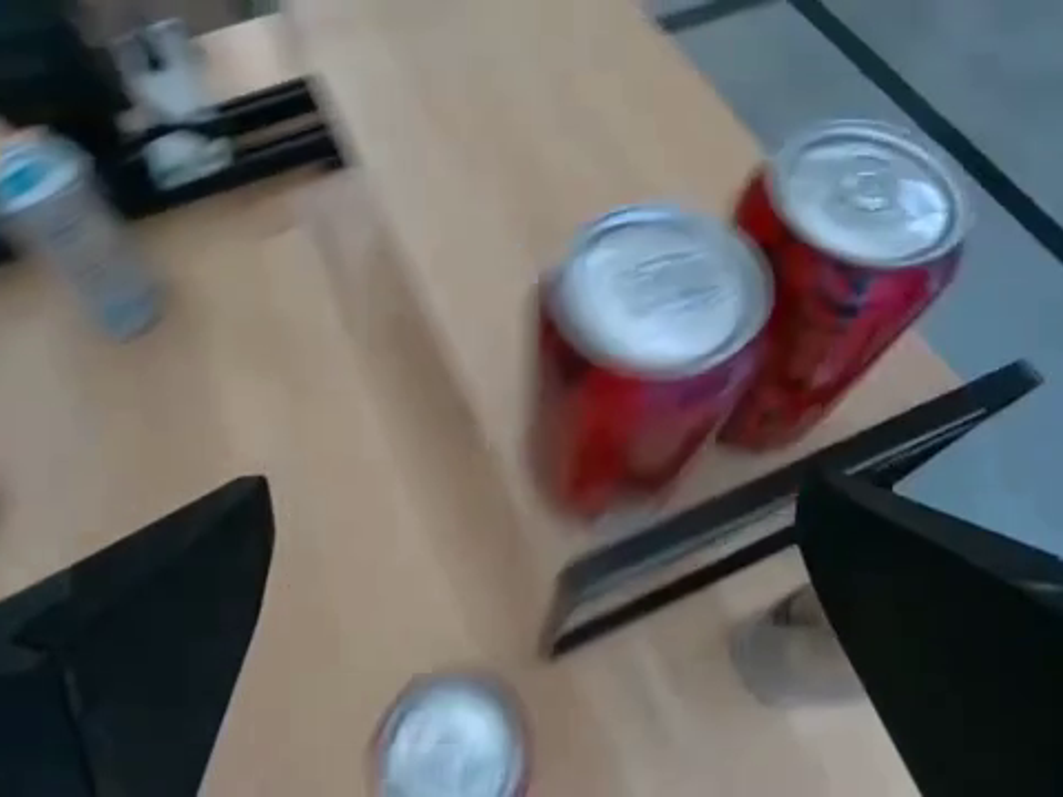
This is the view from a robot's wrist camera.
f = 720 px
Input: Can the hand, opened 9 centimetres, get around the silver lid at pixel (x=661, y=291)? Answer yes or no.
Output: Yes.
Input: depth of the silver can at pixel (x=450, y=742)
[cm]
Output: Approx. 27.2 centimetres.
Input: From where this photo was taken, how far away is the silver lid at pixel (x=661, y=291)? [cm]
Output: Approx. 18.8 centimetres.
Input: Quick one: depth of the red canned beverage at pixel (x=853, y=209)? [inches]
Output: Approx. 7.7 inches.
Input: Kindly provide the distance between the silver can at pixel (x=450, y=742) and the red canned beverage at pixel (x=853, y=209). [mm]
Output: Approx. 227 millimetres.
